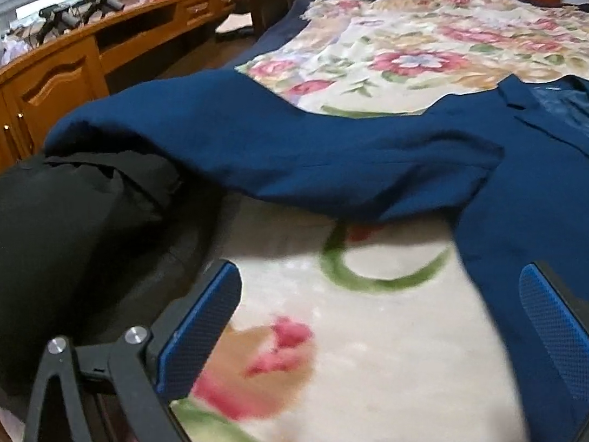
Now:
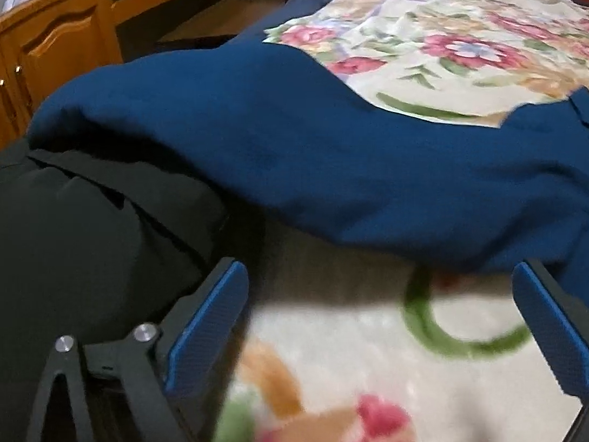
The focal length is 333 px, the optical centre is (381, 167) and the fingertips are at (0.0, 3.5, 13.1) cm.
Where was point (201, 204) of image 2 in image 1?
[163, 170]
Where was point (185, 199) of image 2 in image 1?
[153, 166]
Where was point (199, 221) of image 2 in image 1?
[161, 179]
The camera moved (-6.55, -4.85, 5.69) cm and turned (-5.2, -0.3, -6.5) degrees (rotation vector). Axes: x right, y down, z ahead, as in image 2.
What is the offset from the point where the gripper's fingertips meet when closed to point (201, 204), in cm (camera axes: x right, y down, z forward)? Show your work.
Same point in image 1: (163, 170)
Lens distortion: too large to triangulate
Depth ~ 14.2 cm
Right of the camera ~ -8.6 cm
Down from the camera ~ 1.8 cm
From the fingertips = (right, down, depth) - fingertips = (-8.6, 1.8, 14.2) - (0.0, 3.5, 13.1) = (-8.6, -1.7, 1.1) cm
Between the fingers? no
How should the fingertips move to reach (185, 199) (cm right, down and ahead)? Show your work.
Same point in image 1: (153, 166)
Lens distortion: too large to triangulate
Depth ~ 13.6 cm
Right of the camera ~ -9.2 cm
Down from the camera ~ 1.5 cm
From the fingertips = (right, down, depth) - fingertips = (-9.2, 1.5, 13.6) - (0.0, 3.5, 13.1) = (-9.2, -2.0, 0.5) cm
Between the fingers? no
